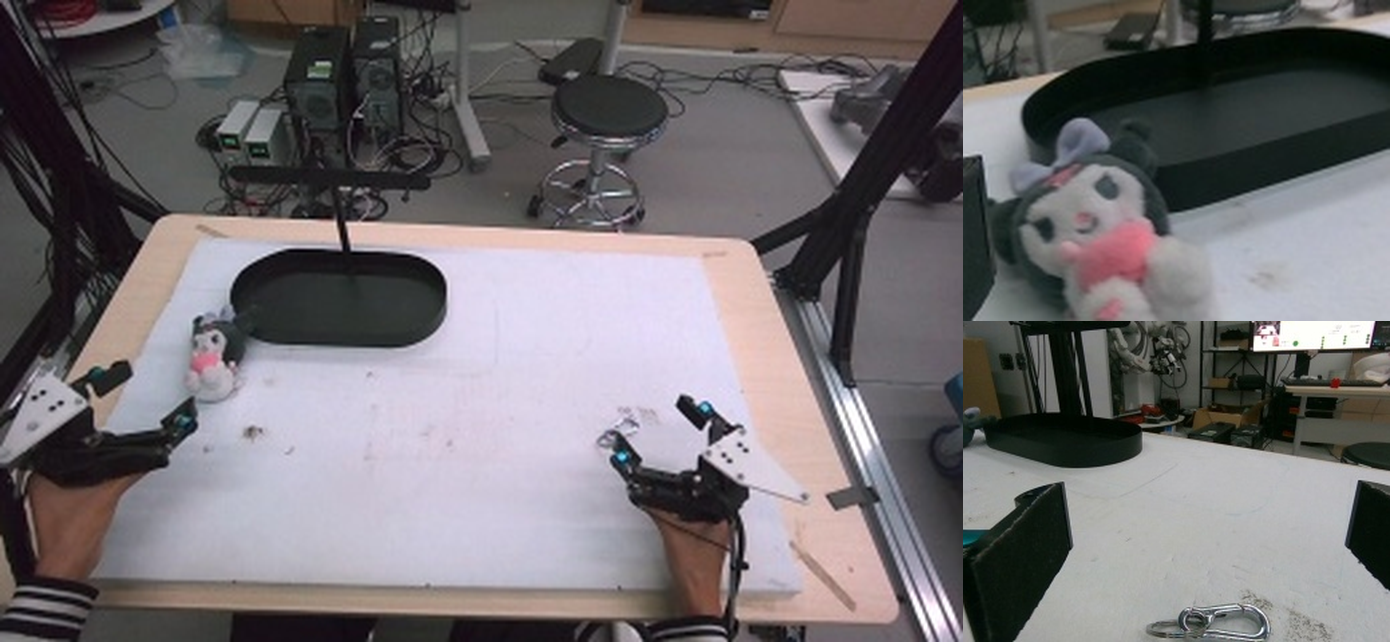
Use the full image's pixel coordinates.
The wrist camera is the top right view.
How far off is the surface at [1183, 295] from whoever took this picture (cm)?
The range from the camera to the surface at [1183, 295] is 16.7cm.
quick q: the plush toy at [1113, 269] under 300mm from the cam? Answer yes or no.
Yes.
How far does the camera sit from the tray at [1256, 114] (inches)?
The tray at [1256, 114] sits 14.6in from the camera.
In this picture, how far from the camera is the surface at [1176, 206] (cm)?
The surface at [1176, 206] lies at roughly 27.8cm from the camera.
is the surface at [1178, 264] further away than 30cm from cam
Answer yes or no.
No.
